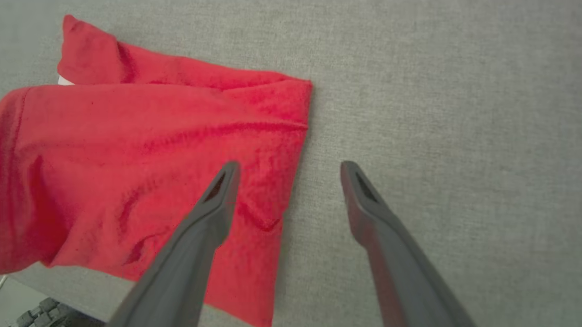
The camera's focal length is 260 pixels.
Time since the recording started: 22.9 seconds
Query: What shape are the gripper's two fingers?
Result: Long and tapered
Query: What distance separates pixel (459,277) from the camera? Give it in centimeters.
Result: 15.0 centimetres
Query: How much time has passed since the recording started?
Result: 22.9 seconds have passed since the recording started.
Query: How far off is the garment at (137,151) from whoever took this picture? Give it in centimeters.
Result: 16.7 centimetres
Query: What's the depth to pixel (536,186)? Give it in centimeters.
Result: 14.9 centimetres
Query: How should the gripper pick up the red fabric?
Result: Pinch an edge and lift gently
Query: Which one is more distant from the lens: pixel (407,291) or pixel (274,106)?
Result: Pixel (274,106)
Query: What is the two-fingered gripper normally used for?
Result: Grasping and holding objects
